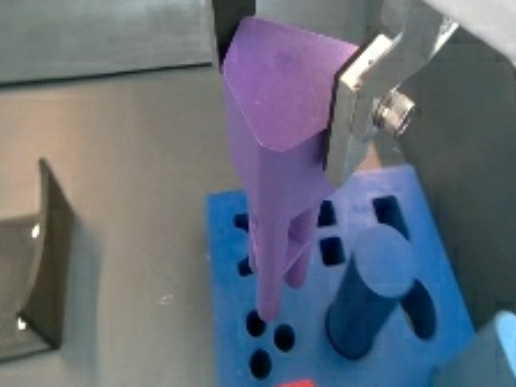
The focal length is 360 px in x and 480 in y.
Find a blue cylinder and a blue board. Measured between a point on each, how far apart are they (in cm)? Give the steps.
Blue cylinder: at (381, 266), depth ≈ 23.3 cm
Blue board: at (254, 358), depth ≈ 30.9 cm
Difference in the image plane ≈ 11.3 cm
Depth difference = 30.9 - 23.3 = 7.6 cm
Distance = √(difference in the image plane² + depth difference²) = √(11.3² + 7.6²) = 13.6 cm
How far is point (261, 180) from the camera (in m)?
0.138
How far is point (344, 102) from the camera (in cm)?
11.1
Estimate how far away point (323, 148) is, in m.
0.136
